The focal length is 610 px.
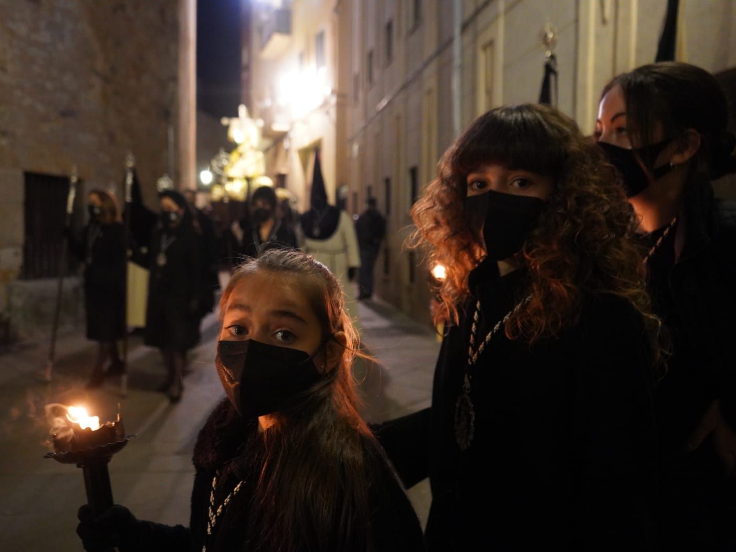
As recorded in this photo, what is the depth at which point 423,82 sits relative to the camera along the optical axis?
10.3m

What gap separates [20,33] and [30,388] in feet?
16.5

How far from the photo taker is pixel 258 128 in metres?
29.6

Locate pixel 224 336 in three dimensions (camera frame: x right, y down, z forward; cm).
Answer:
(-33, 14, 139)

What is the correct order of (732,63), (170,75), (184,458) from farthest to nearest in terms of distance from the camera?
(170,75), (184,458), (732,63)

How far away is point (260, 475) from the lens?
133 centimetres

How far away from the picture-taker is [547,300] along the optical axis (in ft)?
4.66

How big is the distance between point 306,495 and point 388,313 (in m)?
10.5

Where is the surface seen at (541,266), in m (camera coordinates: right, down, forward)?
(0.41, -0.02, 1.48)

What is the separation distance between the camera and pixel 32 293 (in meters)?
8.48

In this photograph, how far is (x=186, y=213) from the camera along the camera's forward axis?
6.12 meters

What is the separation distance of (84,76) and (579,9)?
7.75m

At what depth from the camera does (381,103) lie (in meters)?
13.8

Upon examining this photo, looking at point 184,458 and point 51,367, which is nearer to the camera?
point 184,458

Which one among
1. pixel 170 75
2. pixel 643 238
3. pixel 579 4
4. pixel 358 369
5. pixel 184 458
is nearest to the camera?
pixel 643 238

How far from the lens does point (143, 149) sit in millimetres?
11853

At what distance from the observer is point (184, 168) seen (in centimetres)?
1501

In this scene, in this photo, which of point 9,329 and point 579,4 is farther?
point 9,329

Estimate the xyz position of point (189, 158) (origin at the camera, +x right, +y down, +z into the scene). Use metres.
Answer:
(-4.70, -3.10, 16.04)

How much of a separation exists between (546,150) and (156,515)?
9.66 feet

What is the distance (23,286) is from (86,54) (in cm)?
398

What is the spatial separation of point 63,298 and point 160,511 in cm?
688

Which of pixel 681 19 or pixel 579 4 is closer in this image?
pixel 681 19
